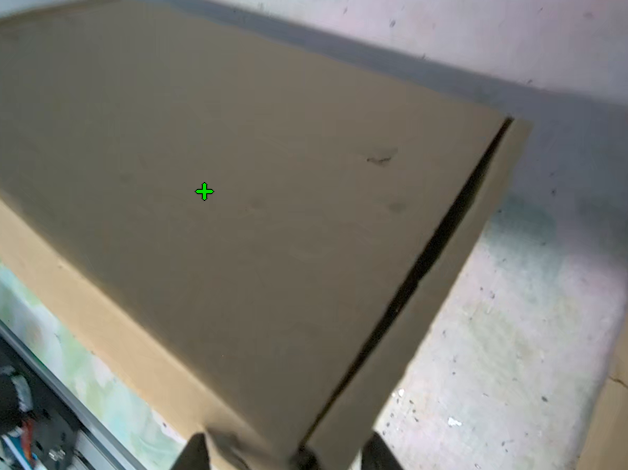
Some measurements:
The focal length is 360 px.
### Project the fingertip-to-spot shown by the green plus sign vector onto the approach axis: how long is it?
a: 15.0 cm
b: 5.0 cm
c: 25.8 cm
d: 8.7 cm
b

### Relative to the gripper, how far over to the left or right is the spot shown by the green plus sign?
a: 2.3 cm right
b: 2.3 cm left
b

